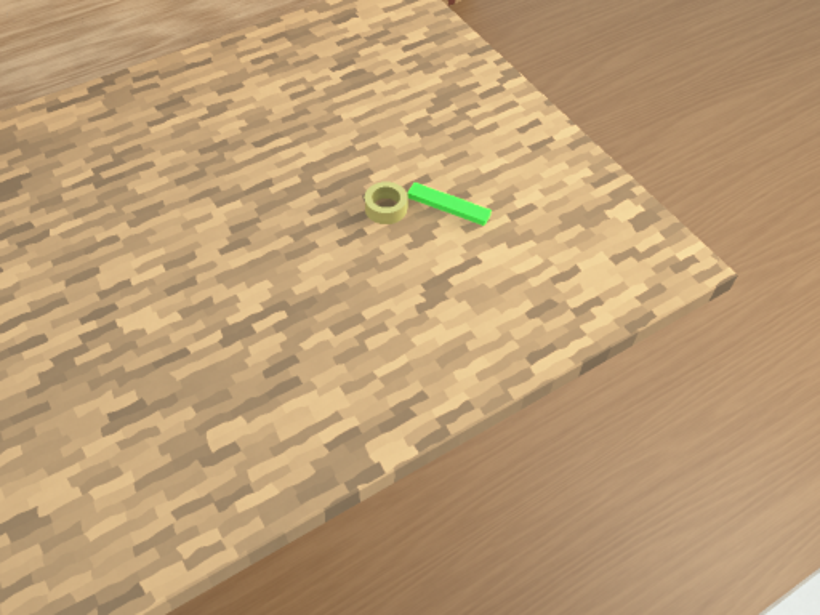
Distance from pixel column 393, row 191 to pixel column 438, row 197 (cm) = 5
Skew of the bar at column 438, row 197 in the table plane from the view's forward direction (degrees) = 66
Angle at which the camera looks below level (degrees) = 54
